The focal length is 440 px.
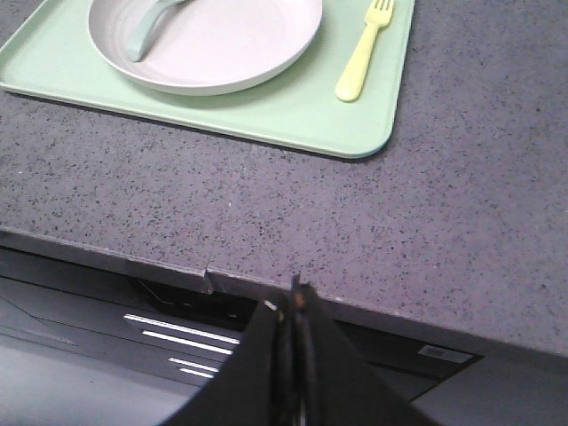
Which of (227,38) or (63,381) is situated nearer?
(227,38)

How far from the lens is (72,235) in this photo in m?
0.328

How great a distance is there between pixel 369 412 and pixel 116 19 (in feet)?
1.534

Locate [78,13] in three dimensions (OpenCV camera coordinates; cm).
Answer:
(-21.4, -20.0, 46.6)

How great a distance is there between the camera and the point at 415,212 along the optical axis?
1.095ft

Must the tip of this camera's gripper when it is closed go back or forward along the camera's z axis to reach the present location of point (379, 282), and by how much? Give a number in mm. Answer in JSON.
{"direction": "forward", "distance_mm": 188}

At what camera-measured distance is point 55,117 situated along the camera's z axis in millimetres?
393

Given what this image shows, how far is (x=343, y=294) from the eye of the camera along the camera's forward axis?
0.301 meters

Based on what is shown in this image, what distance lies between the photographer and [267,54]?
16.77 inches

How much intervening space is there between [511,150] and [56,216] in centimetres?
36.7

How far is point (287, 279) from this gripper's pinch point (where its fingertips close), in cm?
19.2

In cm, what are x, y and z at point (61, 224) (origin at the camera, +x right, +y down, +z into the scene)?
(-16.6, 1.6, 33.3)

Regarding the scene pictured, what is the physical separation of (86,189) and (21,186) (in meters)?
0.053

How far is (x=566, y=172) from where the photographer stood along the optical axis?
350 mm

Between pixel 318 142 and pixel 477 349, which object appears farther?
pixel 318 142

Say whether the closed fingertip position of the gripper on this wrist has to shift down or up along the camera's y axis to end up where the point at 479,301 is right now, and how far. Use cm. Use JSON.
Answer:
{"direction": "down", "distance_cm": 3.4}

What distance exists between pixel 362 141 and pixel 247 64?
13.9 centimetres

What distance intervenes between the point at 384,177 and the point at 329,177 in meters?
0.044

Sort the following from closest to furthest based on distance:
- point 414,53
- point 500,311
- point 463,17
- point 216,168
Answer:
point 500,311
point 216,168
point 414,53
point 463,17

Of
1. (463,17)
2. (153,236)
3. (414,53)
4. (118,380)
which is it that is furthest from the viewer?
(118,380)

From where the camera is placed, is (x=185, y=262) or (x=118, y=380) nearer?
(x=185, y=262)

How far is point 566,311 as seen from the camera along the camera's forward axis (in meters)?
0.291

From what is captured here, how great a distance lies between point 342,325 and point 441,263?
0.121 metres

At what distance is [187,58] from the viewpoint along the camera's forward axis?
42.3 centimetres

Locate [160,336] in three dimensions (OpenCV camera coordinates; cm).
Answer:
(-17.9, 19.9, 65.2)

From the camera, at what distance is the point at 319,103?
39.3 cm

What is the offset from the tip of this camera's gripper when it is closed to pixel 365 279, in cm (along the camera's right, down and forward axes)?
(5.6, 2.2, 19.0)
